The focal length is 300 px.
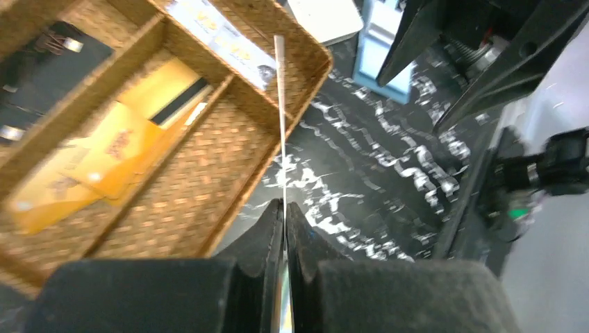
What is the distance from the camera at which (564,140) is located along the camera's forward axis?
1.401ft

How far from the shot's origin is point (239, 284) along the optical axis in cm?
4.0

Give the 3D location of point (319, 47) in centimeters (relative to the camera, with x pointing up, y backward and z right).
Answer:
(13.8, -33.9, 3.4)

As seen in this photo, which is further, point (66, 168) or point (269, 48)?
point (269, 48)

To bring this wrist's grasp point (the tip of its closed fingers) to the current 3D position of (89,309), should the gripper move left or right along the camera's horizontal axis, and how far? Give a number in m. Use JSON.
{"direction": "left", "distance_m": 0.018}

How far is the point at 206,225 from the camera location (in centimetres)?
30.8

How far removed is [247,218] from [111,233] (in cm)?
13.1

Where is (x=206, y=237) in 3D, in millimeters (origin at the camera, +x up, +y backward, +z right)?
(-69, -305, -84)

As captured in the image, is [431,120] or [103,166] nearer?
[103,166]

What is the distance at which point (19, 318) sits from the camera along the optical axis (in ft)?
0.756

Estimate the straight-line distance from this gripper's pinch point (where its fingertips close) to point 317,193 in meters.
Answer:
0.239

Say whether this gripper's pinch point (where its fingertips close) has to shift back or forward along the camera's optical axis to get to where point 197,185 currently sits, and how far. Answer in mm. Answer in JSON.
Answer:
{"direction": "forward", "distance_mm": 160}

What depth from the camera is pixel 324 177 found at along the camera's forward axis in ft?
1.289

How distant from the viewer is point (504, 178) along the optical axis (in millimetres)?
495

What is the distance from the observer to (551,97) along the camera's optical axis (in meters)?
0.665

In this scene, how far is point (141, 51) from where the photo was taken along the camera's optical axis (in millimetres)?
280

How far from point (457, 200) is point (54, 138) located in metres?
0.543

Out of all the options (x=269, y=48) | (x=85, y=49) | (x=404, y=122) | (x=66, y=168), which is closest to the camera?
(x=66, y=168)

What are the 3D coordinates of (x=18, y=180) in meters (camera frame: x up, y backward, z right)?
(-0.009, -0.237, -0.216)

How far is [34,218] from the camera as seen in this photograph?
0.791ft

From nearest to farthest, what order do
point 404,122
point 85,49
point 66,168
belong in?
point 66,168 → point 85,49 → point 404,122

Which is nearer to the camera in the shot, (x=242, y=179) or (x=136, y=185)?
(x=136, y=185)

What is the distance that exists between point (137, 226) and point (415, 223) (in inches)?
14.86

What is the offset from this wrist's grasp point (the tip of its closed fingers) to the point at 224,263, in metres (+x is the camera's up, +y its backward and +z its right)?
(0.007, 0.114, -0.005)

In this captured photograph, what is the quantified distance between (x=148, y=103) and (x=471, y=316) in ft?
1.043

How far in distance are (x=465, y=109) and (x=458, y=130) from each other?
362 millimetres

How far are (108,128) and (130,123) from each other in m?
0.020
